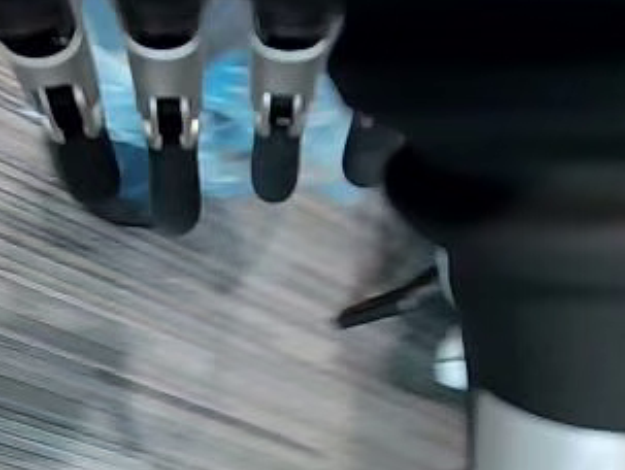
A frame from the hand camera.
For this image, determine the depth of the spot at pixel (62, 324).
Somewhere near 54.8 centimetres.
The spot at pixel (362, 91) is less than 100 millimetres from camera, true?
Yes.
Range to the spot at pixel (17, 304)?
The camera is 53.0 centimetres from the spot at pixel (17, 304).
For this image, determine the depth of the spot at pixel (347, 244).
Looks like 73.9 centimetres.
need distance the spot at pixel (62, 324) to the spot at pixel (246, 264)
Close to 20.3 centimetres.
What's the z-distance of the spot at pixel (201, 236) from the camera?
64.1 centimetres from the camera.
